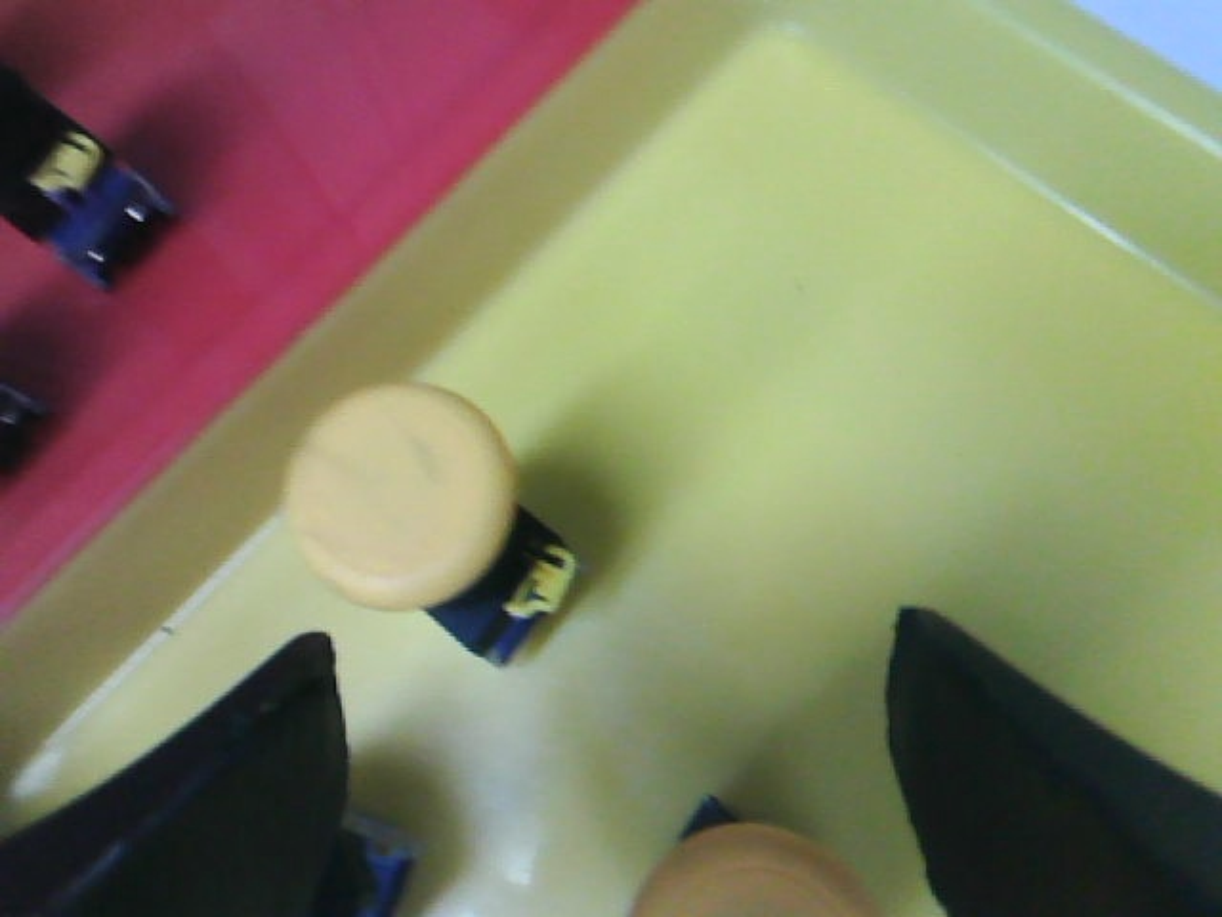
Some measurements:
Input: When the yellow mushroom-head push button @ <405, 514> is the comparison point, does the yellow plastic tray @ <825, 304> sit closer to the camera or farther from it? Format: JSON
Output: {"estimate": "farther"}
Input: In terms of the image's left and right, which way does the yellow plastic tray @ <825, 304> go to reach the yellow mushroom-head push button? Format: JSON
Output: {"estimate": "left"}
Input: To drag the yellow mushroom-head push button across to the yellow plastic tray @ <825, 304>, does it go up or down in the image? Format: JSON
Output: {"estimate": "up"}
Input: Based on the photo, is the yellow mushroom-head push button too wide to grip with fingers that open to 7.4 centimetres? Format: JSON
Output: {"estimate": false}
